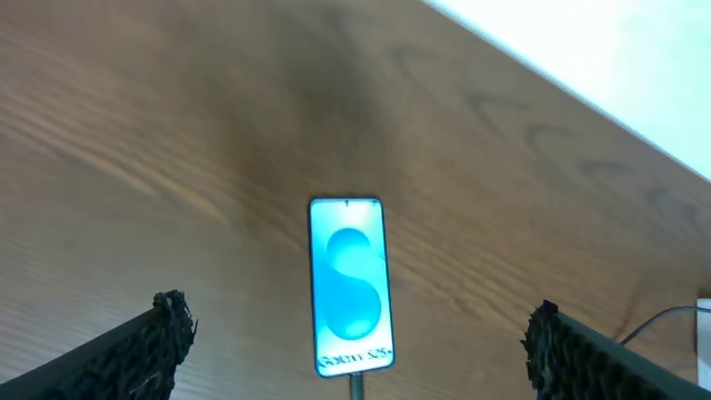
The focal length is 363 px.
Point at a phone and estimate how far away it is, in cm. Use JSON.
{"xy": [355, 344], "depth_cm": 32.2}
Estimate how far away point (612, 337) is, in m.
0.45
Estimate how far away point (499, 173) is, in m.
0.43
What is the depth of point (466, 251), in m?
0.40
